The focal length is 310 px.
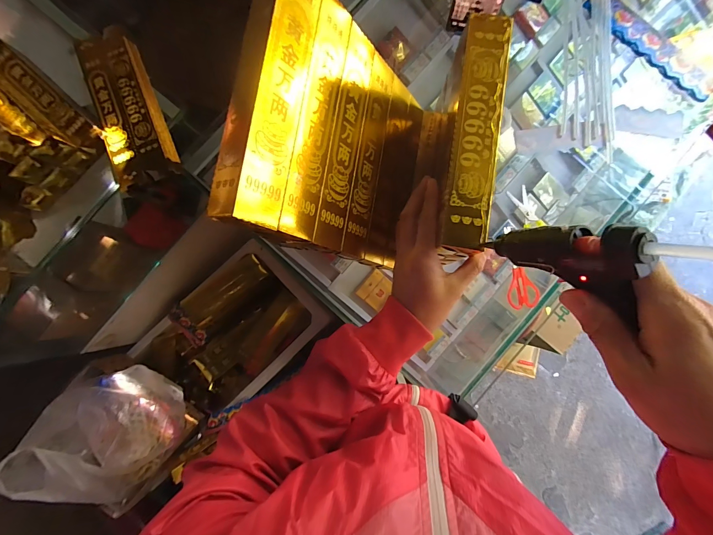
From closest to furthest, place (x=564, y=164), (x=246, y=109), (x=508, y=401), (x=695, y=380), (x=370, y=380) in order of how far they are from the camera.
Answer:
1. (x=695, y=380)
2. (x=246, y=109)
3. (x=370, y=380)
4. (x=564, y=164)
5. (x=508, y=401)

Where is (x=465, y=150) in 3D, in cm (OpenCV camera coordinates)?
(10.3, -11.0, 29.6)

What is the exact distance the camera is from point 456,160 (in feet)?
0.969

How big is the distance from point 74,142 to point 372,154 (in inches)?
18.83

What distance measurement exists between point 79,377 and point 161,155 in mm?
664

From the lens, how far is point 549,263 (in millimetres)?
216

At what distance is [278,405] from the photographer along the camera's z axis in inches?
12.04

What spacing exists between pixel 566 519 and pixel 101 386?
165.8cm

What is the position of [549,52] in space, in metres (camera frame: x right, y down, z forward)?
(0.389, -0.434, 0.631)

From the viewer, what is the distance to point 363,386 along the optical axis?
30.0cm

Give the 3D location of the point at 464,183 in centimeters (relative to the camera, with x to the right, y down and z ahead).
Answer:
(10.1, -7.9, 29.2)

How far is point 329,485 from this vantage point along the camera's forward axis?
0.208 metres

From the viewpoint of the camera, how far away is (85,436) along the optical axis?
2.320 ft

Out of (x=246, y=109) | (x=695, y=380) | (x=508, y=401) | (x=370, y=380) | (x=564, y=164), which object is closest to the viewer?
(x=695, y=380)

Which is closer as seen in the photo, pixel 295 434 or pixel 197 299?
pixel 295 434

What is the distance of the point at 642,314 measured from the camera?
184 millimetres

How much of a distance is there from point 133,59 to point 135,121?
11.0 centimetres

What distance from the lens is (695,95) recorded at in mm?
492

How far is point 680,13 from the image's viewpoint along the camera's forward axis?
65.3cm

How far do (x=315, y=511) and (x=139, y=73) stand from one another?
0.661 metres

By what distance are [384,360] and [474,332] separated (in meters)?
0.437

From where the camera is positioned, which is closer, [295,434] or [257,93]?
[257,93]

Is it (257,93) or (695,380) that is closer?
(695,380)
